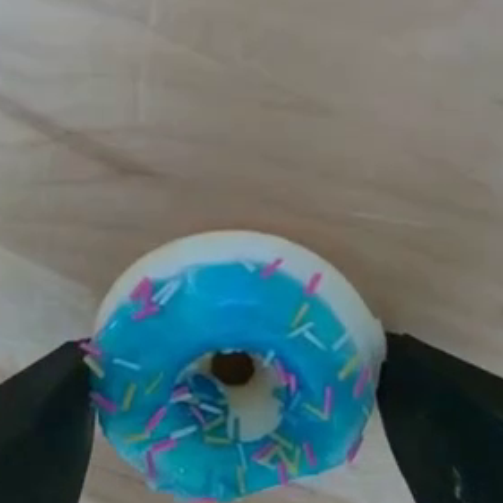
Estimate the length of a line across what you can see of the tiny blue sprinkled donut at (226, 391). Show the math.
True size ≈ 4.6 cm
Edge pixels: (197, 235), (273, 487)
Size in the image = √((273 - 197)² + (487 - 235)²) = 263 px
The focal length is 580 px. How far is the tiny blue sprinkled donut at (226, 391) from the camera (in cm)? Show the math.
Depth = focal length × true size / size in the image = 580 × 4.6 / 263 = 10.1 cm
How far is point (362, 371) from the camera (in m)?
0.097
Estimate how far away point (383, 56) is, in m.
0.092
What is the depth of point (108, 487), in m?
0.126
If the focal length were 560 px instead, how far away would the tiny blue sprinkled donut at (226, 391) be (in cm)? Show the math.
Depth = focal length × true size / size in the image = 560 × 4.6 / 263 = 9.8 cm
